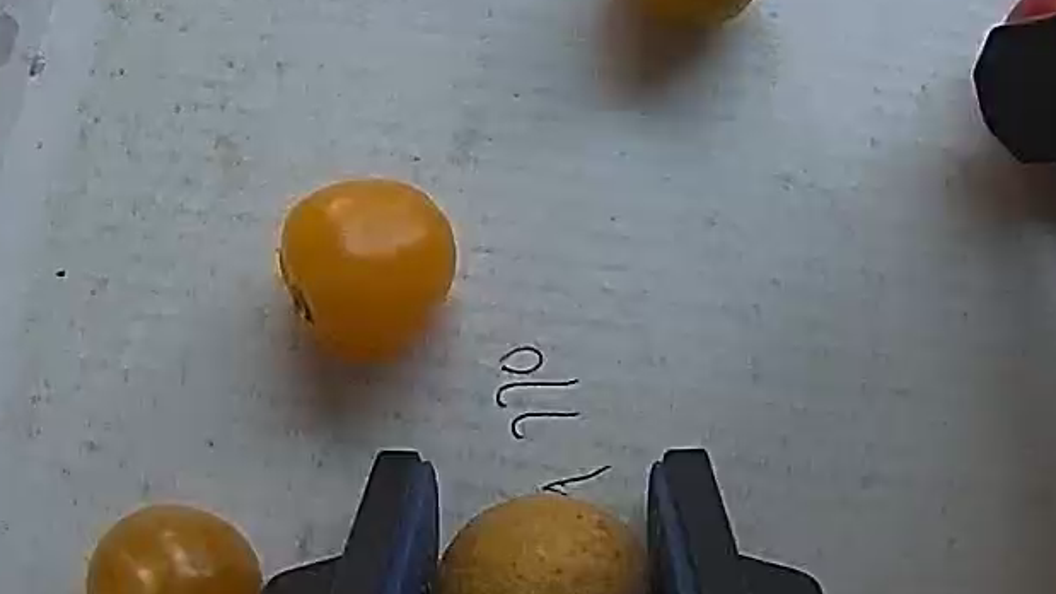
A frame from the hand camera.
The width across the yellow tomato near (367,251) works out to two centimetres.
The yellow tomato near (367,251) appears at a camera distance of twelve centimetres.
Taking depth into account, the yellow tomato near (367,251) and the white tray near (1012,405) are nine centimetres apart.
